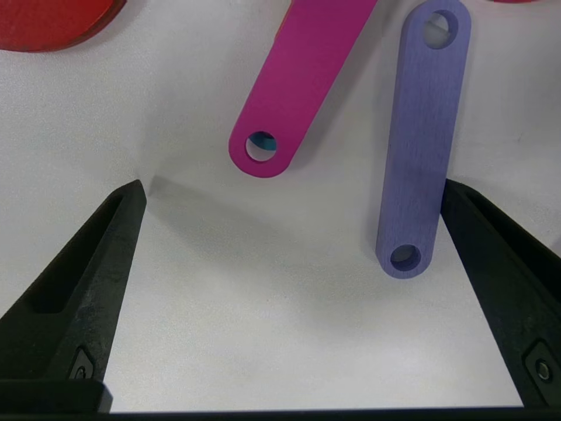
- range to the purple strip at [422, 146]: 12 centimetres
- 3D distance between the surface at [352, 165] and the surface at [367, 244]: 3 centimetres
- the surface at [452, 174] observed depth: 13 centimetres
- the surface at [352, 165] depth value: 13 centimetres
